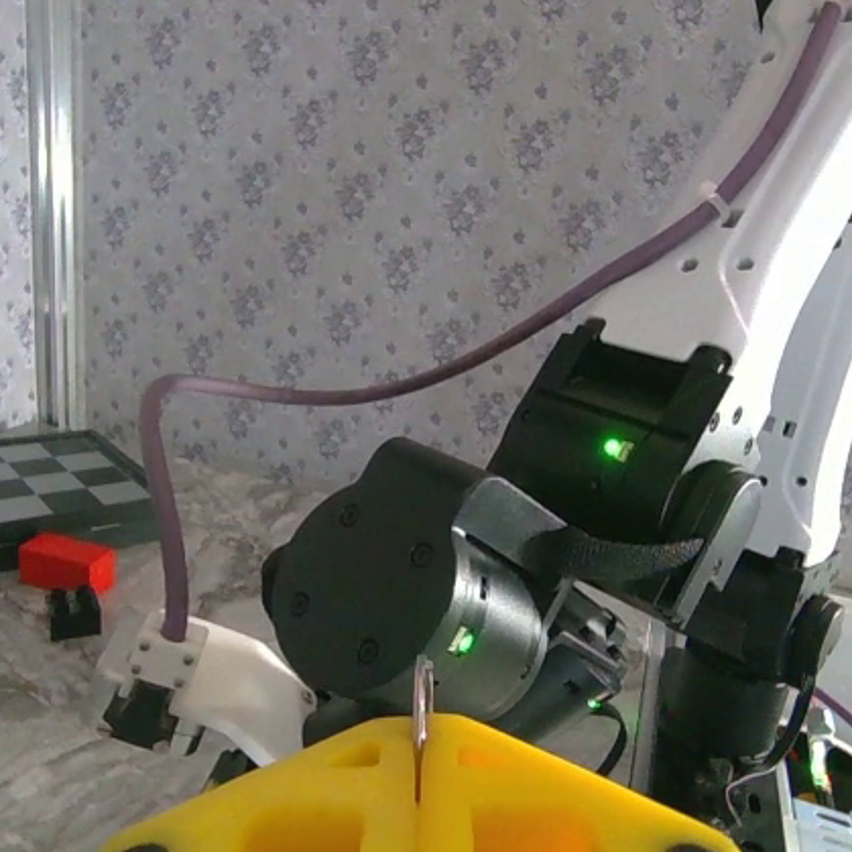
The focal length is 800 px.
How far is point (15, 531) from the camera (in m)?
0.585
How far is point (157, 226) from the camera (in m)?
0.898
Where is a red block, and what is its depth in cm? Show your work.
Pixel: (51, 560)
Edge pixels: (18, 559), (113, 566)
Apparent size = √((113 − 18)² + (566 − 559)²) = 95 px
Physical size ≈ 6.9 cm
Depth = focal length × physical size / apparent size = 800 × 6.9 / 95 = 58.1 cm
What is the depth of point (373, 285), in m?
0.831
